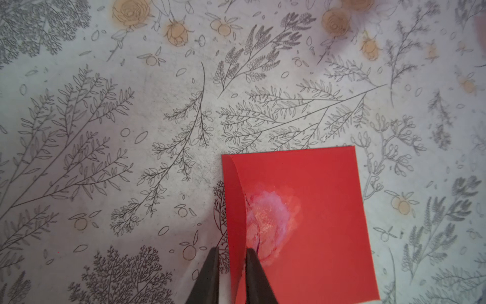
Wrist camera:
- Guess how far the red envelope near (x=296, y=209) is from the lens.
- 11.9 centimetres
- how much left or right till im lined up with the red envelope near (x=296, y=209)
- Right: 4.1 centimetres
